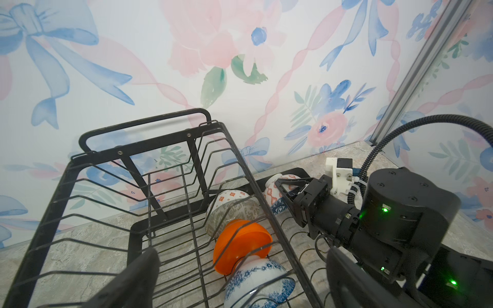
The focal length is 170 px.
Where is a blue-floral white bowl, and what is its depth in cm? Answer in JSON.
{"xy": [257, 271], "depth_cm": 24.7}
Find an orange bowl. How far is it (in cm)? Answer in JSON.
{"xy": [252, 236], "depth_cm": 30.4}
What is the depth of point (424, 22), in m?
0.417
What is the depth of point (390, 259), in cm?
19.6
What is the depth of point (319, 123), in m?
0.514
